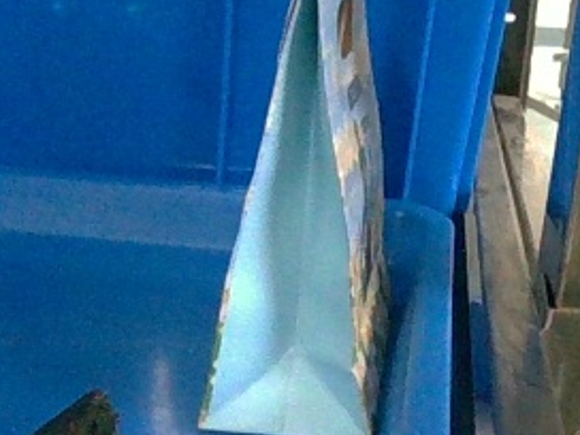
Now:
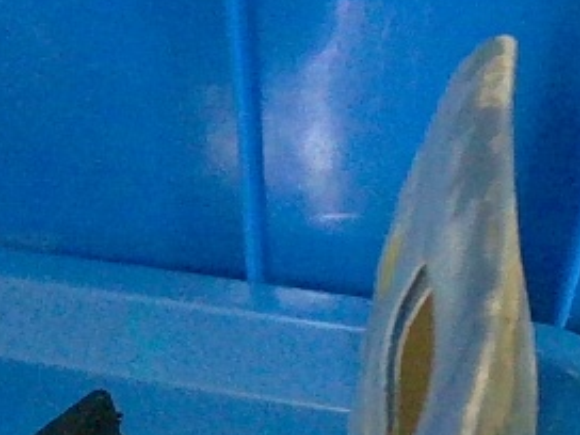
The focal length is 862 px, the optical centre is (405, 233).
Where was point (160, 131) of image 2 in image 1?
[174, 80]
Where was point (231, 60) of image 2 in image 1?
[221, 34]
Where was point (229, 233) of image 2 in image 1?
[205, 153]
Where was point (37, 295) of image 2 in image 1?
[81, 187]
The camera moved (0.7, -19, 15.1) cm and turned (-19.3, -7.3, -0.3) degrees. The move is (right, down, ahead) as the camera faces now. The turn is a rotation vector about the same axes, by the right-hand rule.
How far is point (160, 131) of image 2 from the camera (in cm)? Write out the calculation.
Match in image 1: (174, 80)
Lens distortion: small
Corrected for the turn = (174, 80) rotated by (19.3, 7.3, 0.3) degrees = (269, -244)
Parallax in y = -244 - 131 = -375 px
Pixels from centre = -244 - 233 = -477 px
Depth = (focal length * move down - pixels from centre * move ahead) / parallax = (862 * (-19) - (-477) * 15.1) / (-375) = (-16378 - (-7202.7)) / (-375) = -9175.3 / (-375) = 24.5 cm
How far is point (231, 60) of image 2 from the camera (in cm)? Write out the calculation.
Match in image 1: (221, 34)
Lens distortion: small
Corrected for the turn = (221, 34) rotated by (19.3, 7.3, 0.3) degrees = (318, -305)
Parallax in y = -305 - 60 = -365 px
Pixels from centre = -305 - 233 = -538 px
Depth = (focal length * move down - pixels from centre * move ahead) / parallax = (862 * (-19) - (-538) * 15.1) / (-365) = (-16378 - (-8123.8)) / (-365) = -8254.2 / (-365) = 22.6 cm
